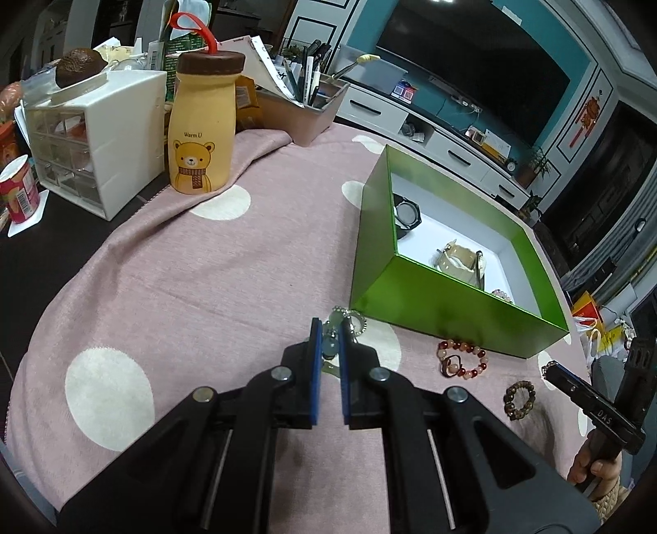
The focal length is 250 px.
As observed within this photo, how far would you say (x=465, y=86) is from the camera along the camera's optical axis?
144.5 centimetres

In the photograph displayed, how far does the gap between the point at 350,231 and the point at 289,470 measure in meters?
0.229

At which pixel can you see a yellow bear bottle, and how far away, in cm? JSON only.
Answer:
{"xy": [201, 132], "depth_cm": 18.0}

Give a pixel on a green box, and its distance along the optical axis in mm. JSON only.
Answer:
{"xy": [448, 304], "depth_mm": 178}

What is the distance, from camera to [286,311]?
0.185 meters

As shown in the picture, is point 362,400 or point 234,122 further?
point 234,122

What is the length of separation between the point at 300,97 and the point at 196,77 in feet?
0.763

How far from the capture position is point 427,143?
1669mm

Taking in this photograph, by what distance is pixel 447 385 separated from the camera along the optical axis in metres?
0.187

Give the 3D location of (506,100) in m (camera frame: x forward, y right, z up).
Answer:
(1.415, 1.511, 1.357)

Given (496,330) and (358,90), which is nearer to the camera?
(496,330)

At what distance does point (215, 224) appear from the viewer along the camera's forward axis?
21.1 centimetres

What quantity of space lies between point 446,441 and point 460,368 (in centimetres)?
17.4

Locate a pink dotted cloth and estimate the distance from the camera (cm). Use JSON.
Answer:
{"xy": [214, 267], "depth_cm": 18.4}

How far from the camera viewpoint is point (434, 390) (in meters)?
0.181

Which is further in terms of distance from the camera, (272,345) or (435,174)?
(435,174)

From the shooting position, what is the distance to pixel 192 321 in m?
0.152

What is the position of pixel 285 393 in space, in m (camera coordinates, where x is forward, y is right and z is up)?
(0.074, -0.014, -0.044)

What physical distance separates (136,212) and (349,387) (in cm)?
23.0

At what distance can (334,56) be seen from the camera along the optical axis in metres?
1.387

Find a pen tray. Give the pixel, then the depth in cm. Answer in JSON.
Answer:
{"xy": [304, 111], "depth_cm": 31.9}

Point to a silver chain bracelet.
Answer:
(330, 342)
